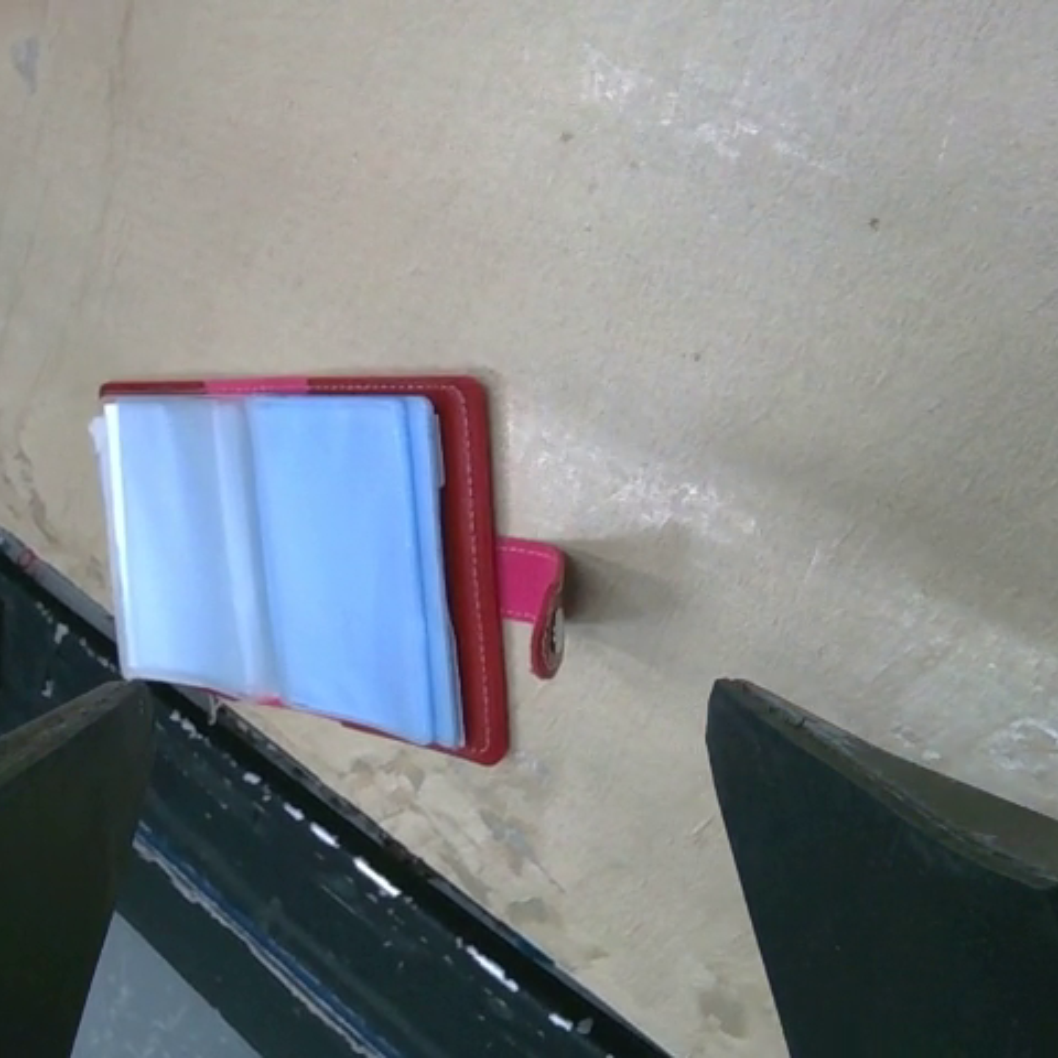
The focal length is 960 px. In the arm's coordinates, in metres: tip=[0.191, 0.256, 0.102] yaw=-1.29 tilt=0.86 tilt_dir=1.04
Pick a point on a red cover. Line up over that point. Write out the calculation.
Red cover: pixel (455, 391)
Where the gripper would land: (673, 587)
Offset right in the image ≈ -0.056 m
Offset up in the image ≈ 0.042 m
Image right, in the arm's axes = (cos(yaw), sin(yaw)) = (cos(-1.29), sin(-1.29)) = (0.277, -0.961)
Image up, in the arm's axes = (-sin(yaw), cos(yaw)) = (0.961, 0.277)
Move = offset right × image right + offset up × image up = -0.056 × (0.277, -0.961) + 0.042 × (0.961, 0.277) = (0.025, 0.065) m
Goal = tip + move = (0.191, 0.256) + (0.025, 0.065) = (0.216, 0.321) m
Distance to move = √(0.025² + 0.065²) = 0.070 m
Already lined up (within 0.02 m)? 0.070 ≥ 0.02, so no
